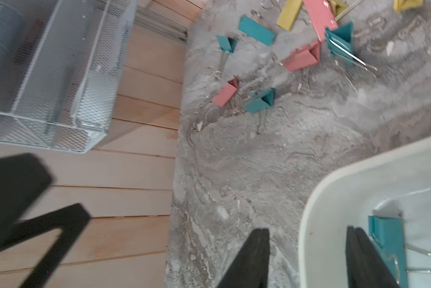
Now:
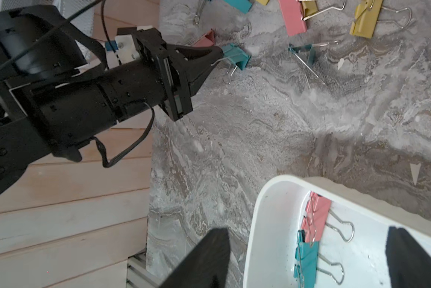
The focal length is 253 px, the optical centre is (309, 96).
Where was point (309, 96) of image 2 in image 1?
[357, 99]
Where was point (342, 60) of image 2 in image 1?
[391, 44]
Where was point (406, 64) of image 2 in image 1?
out of view
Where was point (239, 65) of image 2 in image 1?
[266, 99]
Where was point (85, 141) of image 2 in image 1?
moved
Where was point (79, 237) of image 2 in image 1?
out of view
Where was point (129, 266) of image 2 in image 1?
out of view
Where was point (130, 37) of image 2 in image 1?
moved
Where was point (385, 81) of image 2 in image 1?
out of view
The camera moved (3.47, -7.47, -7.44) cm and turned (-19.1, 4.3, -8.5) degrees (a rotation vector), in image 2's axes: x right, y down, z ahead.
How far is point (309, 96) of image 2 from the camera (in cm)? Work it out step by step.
In image 1: (357, 99)
Lens distortion: small
With the camera's turn undone = (357, 99) rotated by (19.1, -4.3, 8.5) degrees = (345, 19)
Disparity in y = 19 - 96 = -77 px
Pixels from centre = 19 - 96 = -77 px
Depth = (focal length * move down - pixels from centre * move ahead) / disparity = (253 * (-7.47) - (-77) * (-7.44)) / (-77) = (-1889.91 - 572.88) / (-77) = -2462.79 / (-77) = 32.0 cm
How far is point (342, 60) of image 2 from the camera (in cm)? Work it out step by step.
In image 1: (391, 44)
Lens distortion: small
With the camera's turn undone = (391, 44) rotated by (19.1, -4.3, 8.5) degrees = (393, -38)
Disparity in y = -38 - 60 = -98 px
Pixels from centre = -38 - 96 = -134 px
Depth = (focal length * move down - pixels from centre * move ahead) / disparity = (253 * (-7.47) - (-134) * (-7.44)) / (-98) = (-1889.91 - 996.96) / (-98) = -2886.87 / (-98) = 29.5 cm
